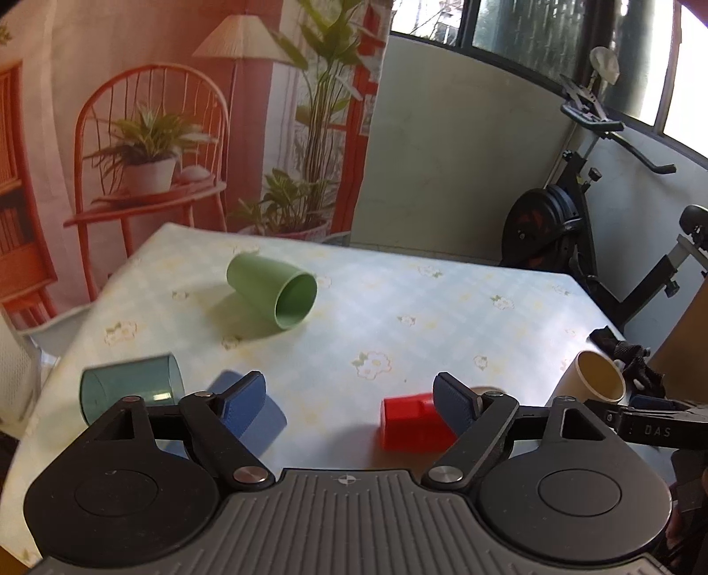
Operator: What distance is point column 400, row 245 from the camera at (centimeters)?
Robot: 158.3 centimeters
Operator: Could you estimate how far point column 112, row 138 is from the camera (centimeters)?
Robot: 54.0 centimeters
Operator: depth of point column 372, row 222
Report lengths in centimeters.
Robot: 149.1 centimeters
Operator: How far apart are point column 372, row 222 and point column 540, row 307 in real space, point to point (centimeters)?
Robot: 107.1 centimeters
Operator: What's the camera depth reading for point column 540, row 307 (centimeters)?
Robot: 50.9 centimeters
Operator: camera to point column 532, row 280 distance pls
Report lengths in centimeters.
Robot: 58.4 centimeters
